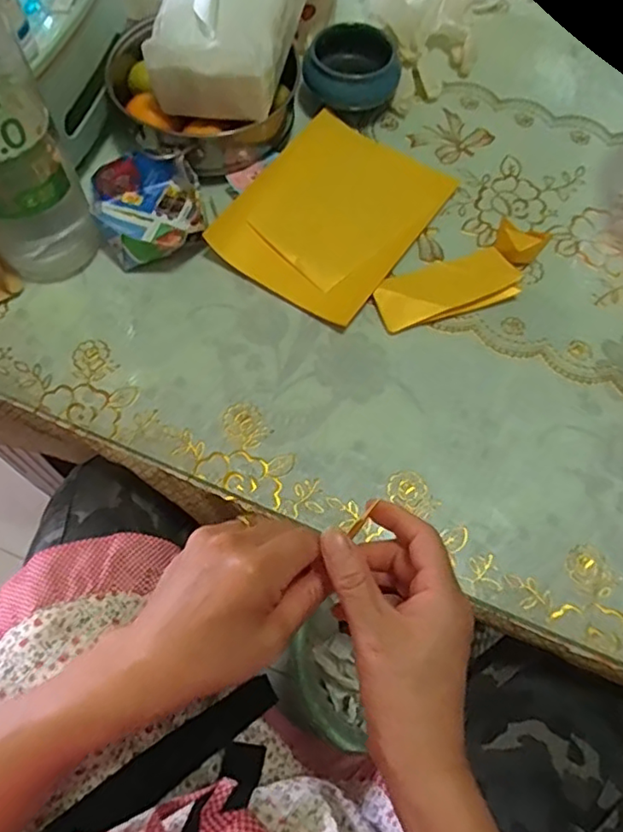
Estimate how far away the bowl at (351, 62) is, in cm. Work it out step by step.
Edges: (302, 67), (400, 67)
Real size ≈ 9.5 cm
Size in pixels = 400 - 302 = 98 px
Focal length ≈ 610 px
Distance from the camera = focal length * real size / size in pixels = 610 * 9.5 / 98 = 59.1 cm
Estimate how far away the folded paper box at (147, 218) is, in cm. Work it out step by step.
Edges: (136, 151), (136, 269)
Real size ≈ 10.0 cm
Size in pixels = 269 - 151 = 118 px
Distance from the camera = focal length * real size / size in pixels = 610 * 10.0 / 118 = 51.7 cm
